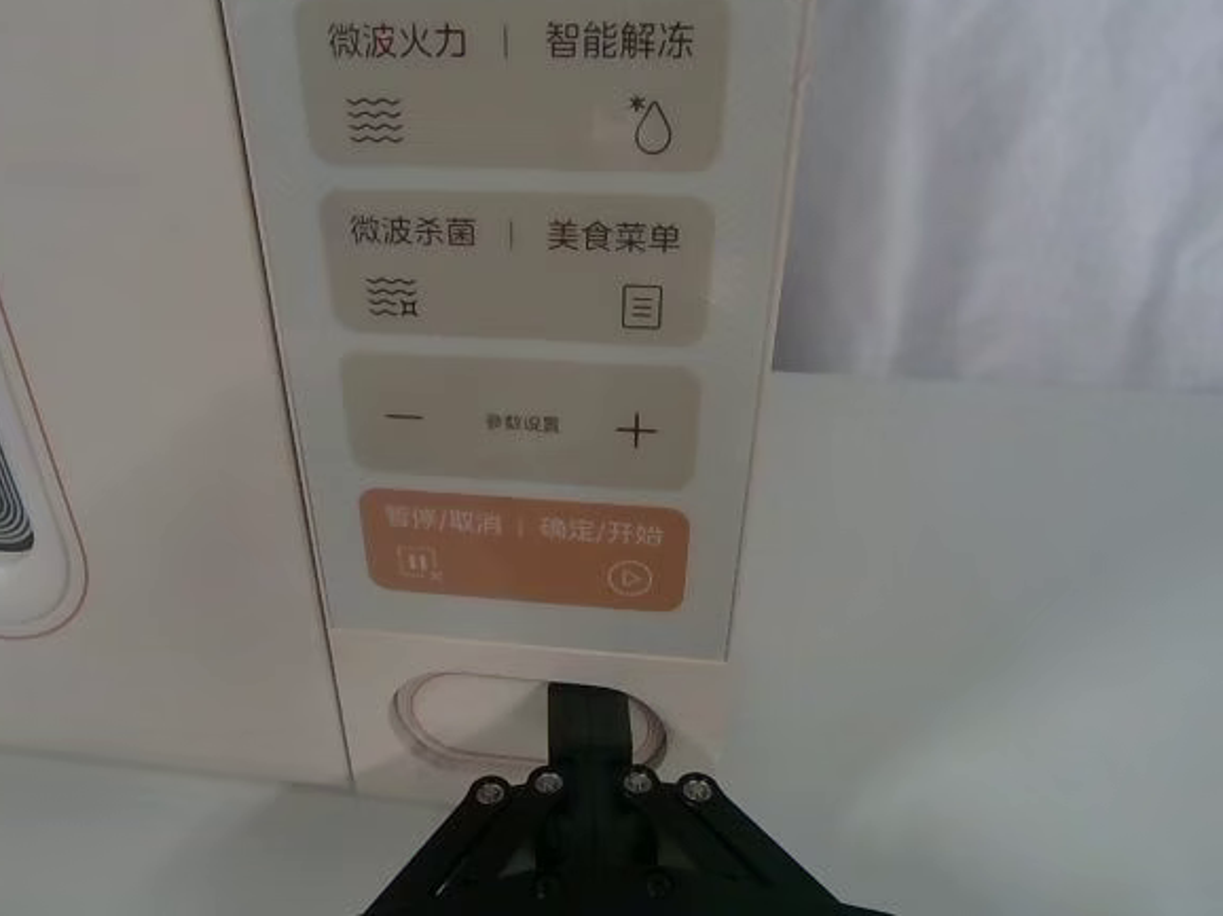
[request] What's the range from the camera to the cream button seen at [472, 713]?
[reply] Depth: 17.4 centimetres.
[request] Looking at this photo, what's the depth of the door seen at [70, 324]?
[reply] About 14.2 centimetres.
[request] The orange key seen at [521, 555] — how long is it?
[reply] My estimate is 5.9 centimetres.
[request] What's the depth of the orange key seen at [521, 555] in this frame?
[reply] Close to 15.1 centimetres.
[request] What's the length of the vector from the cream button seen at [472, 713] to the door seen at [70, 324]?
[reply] Roughly 10.7 centimetres in a straight line.
